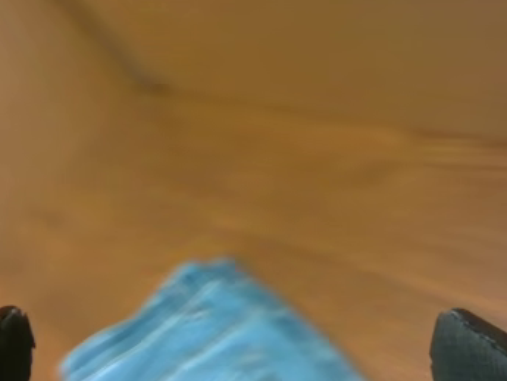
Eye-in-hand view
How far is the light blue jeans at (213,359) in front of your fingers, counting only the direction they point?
215 millimetres
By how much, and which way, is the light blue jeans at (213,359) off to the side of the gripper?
15 millimetres left
